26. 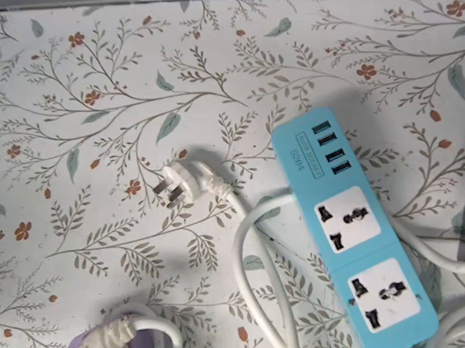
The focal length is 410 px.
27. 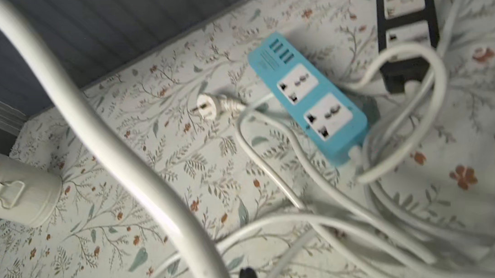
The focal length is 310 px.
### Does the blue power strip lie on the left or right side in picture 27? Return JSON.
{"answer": "right"}

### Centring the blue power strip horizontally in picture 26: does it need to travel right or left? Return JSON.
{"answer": "left"}

